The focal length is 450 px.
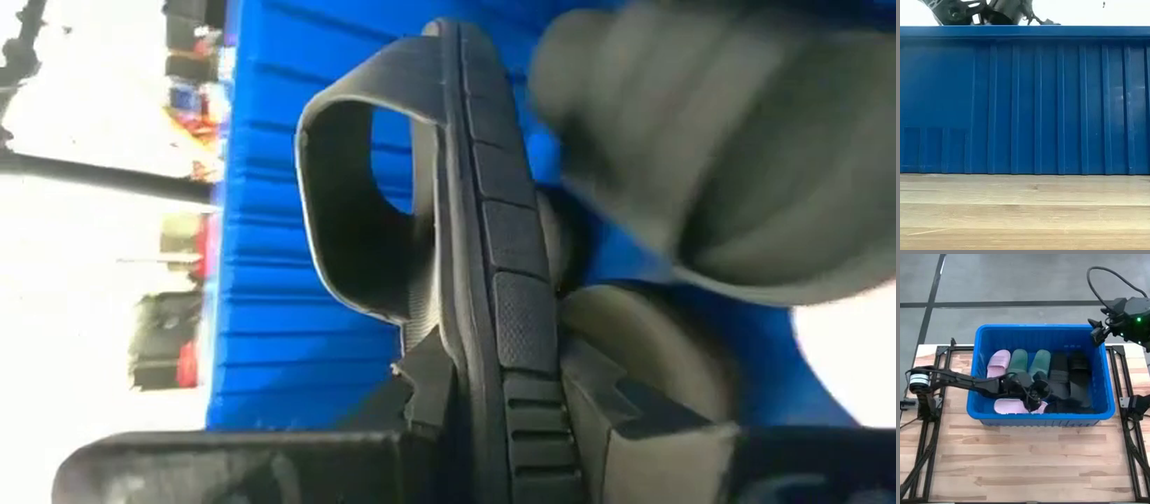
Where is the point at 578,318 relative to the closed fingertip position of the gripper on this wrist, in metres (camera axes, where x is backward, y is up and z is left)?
(-0.129, -0.014, -0.057)

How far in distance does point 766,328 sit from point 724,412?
0.040 metres

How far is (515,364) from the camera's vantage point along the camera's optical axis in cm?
7.7

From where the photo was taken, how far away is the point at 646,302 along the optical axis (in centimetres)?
20.6

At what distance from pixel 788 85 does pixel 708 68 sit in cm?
2.3

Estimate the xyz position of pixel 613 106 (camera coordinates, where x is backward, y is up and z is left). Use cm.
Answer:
(-17.5, 5.8, -6.3)

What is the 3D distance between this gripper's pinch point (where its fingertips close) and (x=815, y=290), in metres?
0.109

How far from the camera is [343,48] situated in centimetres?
25.1

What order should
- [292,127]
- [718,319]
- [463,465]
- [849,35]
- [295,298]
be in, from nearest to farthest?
[463,465], [849,35], [718,319], [292,127], [295,298]

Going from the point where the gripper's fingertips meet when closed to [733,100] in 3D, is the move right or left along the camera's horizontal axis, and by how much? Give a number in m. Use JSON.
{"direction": "right", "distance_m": 0.076}

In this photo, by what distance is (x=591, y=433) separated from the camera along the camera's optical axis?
62mm

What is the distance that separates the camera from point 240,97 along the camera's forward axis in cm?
24.4

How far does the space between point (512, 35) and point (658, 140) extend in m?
0.159

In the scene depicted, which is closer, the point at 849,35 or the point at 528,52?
the point at 849,35

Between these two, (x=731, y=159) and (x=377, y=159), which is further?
(x=377, y=159)

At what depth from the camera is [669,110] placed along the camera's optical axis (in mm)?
155

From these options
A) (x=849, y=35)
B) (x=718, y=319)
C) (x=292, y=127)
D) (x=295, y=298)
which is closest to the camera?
(x=849, y=35)

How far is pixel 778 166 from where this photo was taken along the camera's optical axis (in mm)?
148

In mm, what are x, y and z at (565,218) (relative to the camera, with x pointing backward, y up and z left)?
(-278, 23, -70)

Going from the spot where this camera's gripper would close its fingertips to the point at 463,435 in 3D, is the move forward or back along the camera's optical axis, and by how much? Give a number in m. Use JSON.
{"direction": "back", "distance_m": 0.038}

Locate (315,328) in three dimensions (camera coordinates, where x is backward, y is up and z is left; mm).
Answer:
(-354, -56, 107)

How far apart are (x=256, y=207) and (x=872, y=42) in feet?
0.948

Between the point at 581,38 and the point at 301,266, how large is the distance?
22.9 cm

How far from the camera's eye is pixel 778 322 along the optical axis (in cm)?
18.1

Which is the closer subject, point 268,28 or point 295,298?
point 268,28

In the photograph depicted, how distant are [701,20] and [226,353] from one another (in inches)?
13.62

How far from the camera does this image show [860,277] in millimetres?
132
